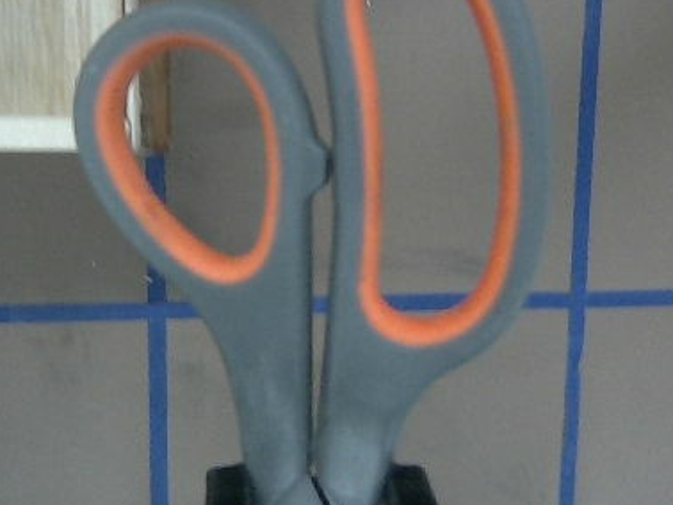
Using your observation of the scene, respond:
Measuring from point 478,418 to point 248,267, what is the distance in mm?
370

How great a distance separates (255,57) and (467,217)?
338 mm

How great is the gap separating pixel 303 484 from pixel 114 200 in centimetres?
6.0

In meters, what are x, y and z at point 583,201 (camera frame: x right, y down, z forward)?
(0.136, -0.029, 0.476)

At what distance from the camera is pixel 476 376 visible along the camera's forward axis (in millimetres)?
479

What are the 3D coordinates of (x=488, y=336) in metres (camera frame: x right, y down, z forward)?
(0.026, 0.014, 0.144)

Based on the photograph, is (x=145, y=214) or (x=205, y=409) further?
(x=205, y=409)

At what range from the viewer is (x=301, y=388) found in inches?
5.66

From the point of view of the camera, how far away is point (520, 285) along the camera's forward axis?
5.66 inches

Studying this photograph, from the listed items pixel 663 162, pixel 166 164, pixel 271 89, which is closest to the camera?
pixel 271 89

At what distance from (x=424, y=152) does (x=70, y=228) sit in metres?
0.191

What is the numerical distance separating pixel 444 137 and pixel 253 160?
0.104m

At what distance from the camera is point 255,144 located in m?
0.425

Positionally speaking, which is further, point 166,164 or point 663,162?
point 663,162

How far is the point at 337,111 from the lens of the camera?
13.6 cm

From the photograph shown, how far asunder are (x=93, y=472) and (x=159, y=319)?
9.0cm

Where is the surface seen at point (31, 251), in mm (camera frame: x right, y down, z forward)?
(-154, 0, 406)

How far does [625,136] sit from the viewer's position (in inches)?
18.69

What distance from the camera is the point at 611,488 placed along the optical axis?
1.682 feet

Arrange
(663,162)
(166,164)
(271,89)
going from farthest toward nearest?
(663,162) → (166,164) → (271,89)

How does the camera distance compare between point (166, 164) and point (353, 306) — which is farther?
point (166, 164)

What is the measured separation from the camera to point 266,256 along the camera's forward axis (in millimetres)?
137

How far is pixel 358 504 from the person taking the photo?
0.148 meters
